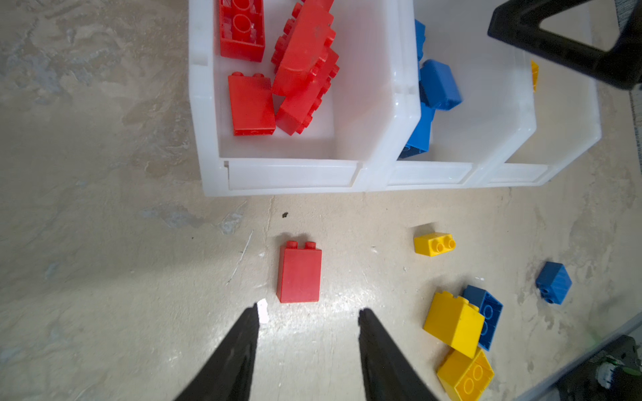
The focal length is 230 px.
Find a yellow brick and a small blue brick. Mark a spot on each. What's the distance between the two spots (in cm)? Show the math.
Yellow brick: pixel (433, 244), depth ≈ 21.4 cm
Small blue brick: pixel (438, 81), depth ≈ 19.6 cm
Difference across the image ≈ 13.7 cm
Depth difference = 21.4 - 19.6 = 1.8 cm
Distance = sqrt(difference across the image^2 + depth difference^2) = sqrt(13.7^2 + 1.8^2) = 13.8 cm
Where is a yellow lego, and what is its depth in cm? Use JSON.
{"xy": [455, 319], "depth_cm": 20.8}
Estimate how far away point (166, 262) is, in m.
0.159
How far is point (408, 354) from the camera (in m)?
0.220
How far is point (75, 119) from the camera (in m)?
0.147
